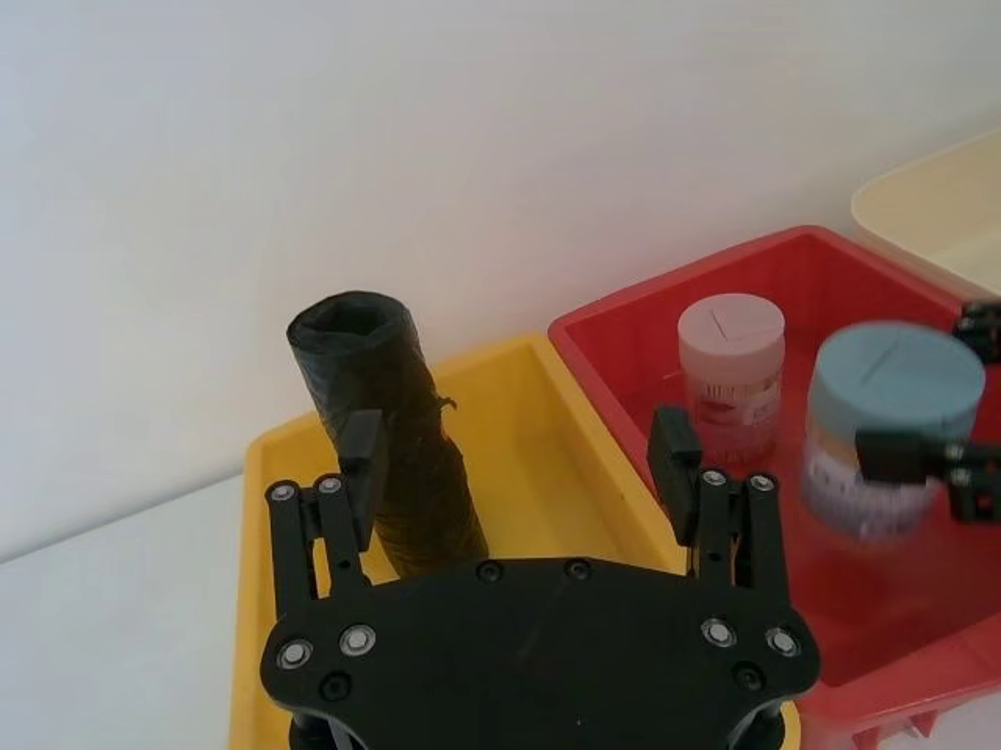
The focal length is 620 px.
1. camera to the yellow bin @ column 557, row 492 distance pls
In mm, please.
Approx. 359 millimetres.
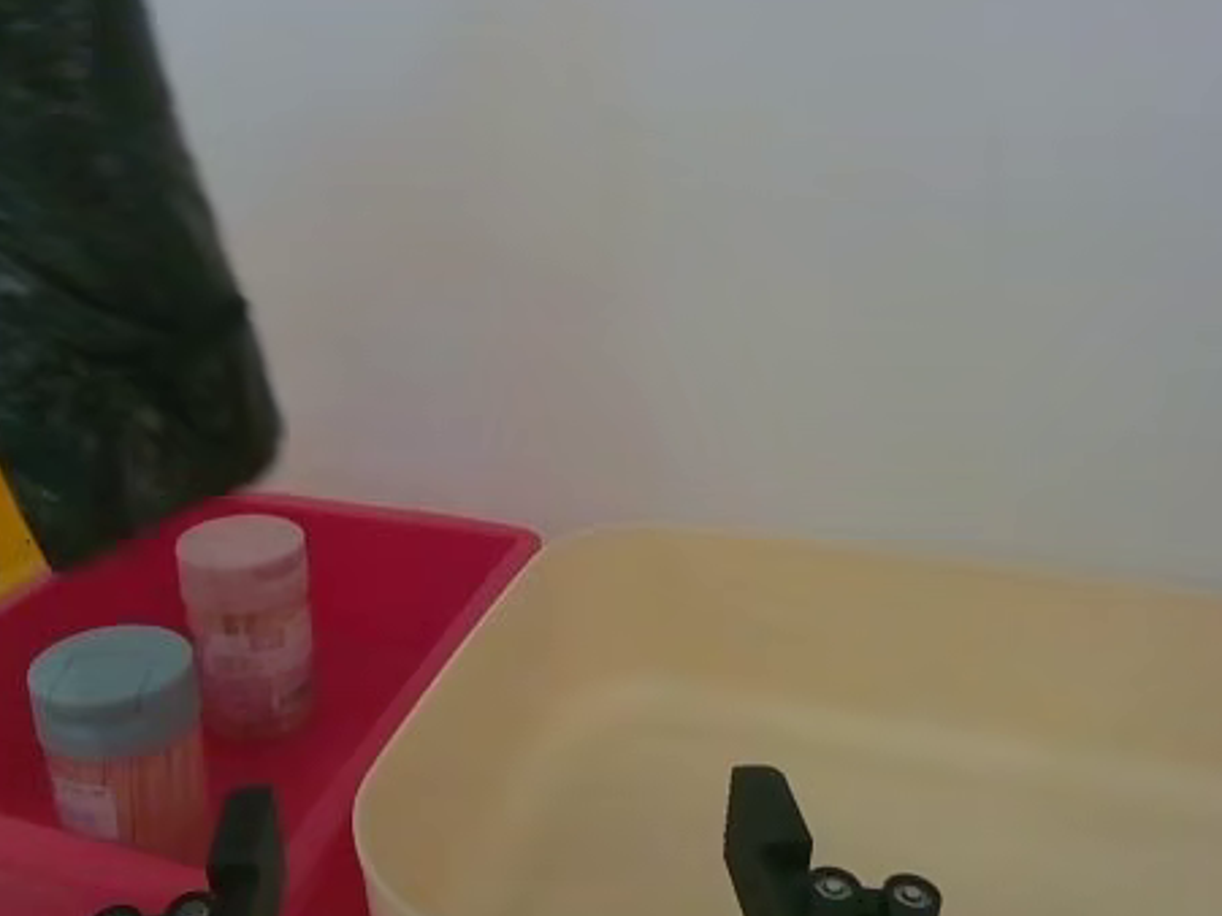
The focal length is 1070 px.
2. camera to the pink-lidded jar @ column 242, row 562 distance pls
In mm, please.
Approx. 396 millimetres.
